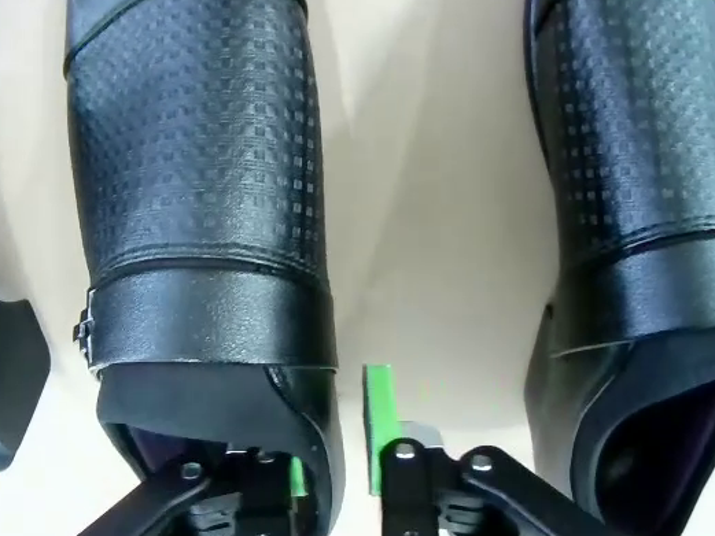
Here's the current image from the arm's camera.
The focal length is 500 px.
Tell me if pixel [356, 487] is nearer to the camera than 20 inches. Yes
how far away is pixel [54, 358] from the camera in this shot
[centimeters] 22.4 centimeters or so.
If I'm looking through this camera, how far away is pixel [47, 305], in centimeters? I'd estimate 20.8 centimeters.
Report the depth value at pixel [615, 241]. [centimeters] Roughly 12.1 centimeters.
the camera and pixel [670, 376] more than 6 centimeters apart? Yes
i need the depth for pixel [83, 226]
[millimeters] Approximately 134 millimeters.
